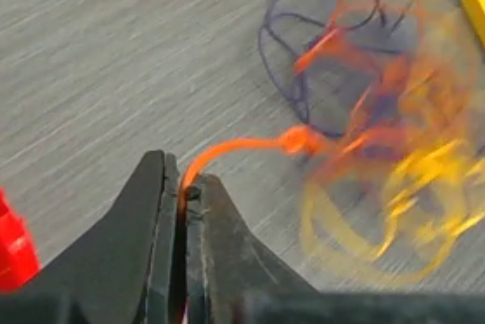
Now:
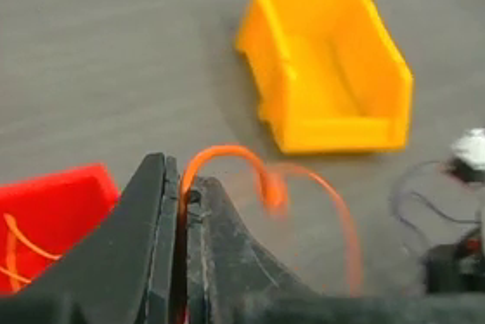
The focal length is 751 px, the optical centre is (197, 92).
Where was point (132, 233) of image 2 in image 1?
on the gripper
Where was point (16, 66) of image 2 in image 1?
out of view
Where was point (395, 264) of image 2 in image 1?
[306, 70]
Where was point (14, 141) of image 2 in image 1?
out of view
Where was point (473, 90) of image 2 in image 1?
out of view
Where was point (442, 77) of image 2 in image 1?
out of view
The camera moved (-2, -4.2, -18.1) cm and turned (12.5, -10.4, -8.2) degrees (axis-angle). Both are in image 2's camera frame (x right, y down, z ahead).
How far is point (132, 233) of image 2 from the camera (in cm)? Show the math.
Same point in image 1: it moves with the camera, so can't triangulate
Estimated depth ~ 10.2 cm
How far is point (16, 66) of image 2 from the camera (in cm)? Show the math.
Same point in image 1: out of view, so can't triangulate
Estimated depth ~ 66.6 cm
